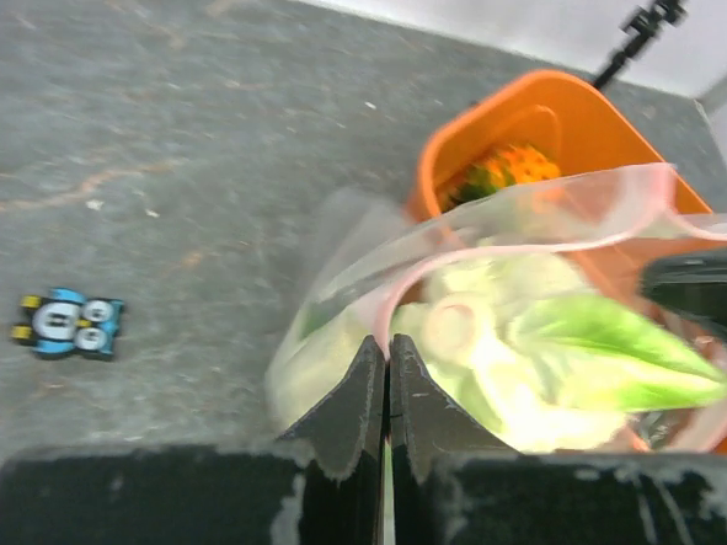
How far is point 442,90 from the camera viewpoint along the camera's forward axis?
690mm

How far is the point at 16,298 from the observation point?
0.431 m

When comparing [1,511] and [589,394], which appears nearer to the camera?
[1,511]

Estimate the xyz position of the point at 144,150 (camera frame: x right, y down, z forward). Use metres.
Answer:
(-0.207, -0.116, 0.520)

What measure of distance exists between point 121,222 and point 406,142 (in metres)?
0.324

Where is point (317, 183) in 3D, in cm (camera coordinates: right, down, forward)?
(-4.7, -9.3, 56.7)

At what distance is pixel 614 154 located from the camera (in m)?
0.535

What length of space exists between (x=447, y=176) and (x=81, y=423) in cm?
38.4

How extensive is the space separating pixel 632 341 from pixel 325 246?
367mm

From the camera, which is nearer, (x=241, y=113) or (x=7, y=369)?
(x=7, y=369)

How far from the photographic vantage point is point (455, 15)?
0.739 meters

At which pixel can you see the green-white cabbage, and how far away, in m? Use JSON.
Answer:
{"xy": [592, 342], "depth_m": 0.210}

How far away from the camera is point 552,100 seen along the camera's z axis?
0.531m

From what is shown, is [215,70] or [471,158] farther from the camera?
[215,70]

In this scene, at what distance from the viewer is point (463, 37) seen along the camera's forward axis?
756mm

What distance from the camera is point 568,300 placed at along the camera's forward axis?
0.697ft

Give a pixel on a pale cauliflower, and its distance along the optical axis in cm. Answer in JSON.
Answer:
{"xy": [458, 324], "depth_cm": 21.7}

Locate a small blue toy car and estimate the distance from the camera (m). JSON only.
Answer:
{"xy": [69, 324], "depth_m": 0.418}

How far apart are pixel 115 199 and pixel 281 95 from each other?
216mm

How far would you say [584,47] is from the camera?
2.648 feet
